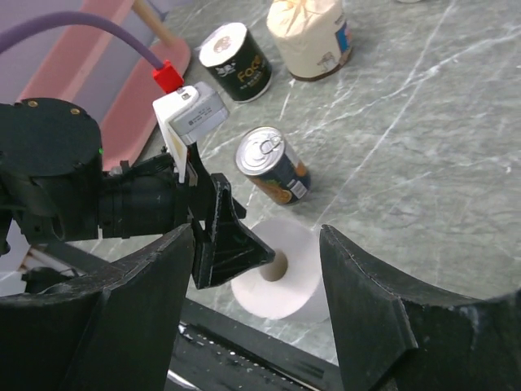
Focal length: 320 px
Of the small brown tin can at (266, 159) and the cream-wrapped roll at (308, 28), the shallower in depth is the small brown tin can.
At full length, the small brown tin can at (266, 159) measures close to 123 mm.
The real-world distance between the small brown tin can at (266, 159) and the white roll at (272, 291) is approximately 162 mm.
